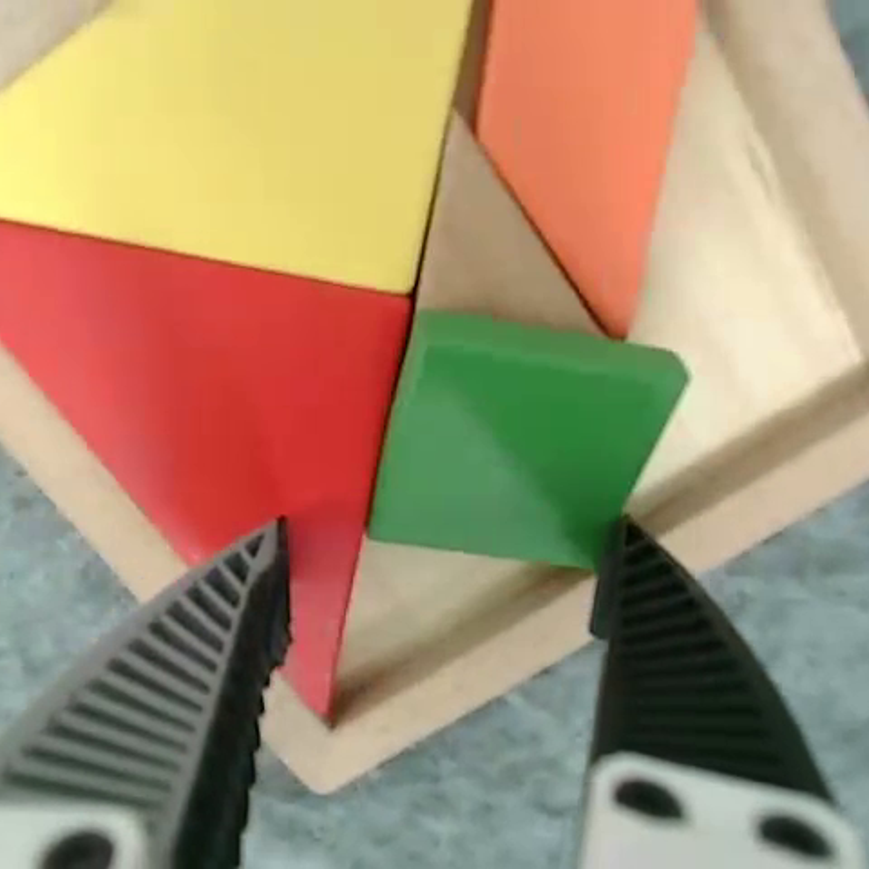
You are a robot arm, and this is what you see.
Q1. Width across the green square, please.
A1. 1.4 inches

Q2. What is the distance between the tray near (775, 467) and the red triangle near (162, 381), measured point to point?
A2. 3.6 inches

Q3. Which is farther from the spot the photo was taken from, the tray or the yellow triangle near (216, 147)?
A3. the tray

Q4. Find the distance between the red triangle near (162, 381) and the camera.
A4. 4.5 inches

